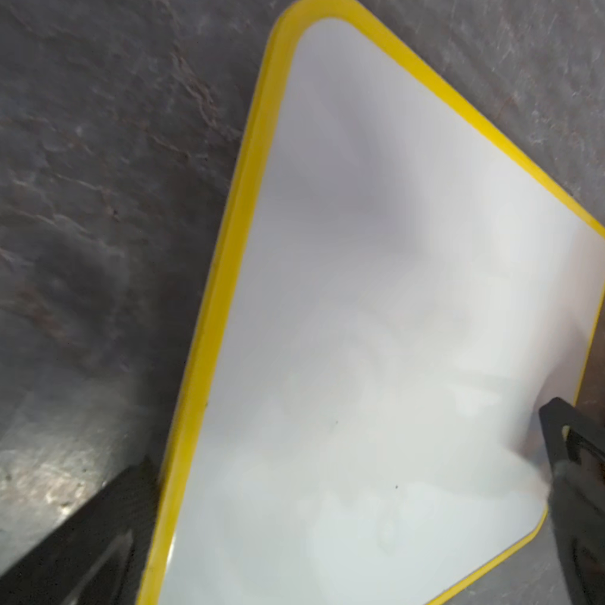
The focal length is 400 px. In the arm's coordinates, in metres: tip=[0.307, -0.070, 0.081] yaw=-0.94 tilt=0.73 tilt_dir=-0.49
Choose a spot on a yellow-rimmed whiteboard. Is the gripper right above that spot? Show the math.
Yellow-rimmed whiteboard: pixel (404, 295)
Where the gripper would land: (248, 400)
Error right in the image ≈ 0.064 m
Error up in the image ≈ 0.026 m
Image right, in the arm's axes = (cos(yaw), sin(yaw)) = (cos(-0.94), sin(-0.94)) = (0.590, -0.808)
Image up, in the arm's axes = (-sin(yaw), cos(yaw)) = (0.808, 0.590)
Move = error right * image right + error up * image up = 0.064 * (0.590, -0.808) + 0.026 * (0.808, 0.590) = (0.059, -0.036) m
Target = tip + move = (0.307, -0.070) + (0.059, -0.036) = (0.366, -0.106) m
Distance to move = sqrt(0.059^2 + (-0.036)^2) = 0.069 m
Lined up (within 0.02 m)? 0.069 >= 0.02, so no
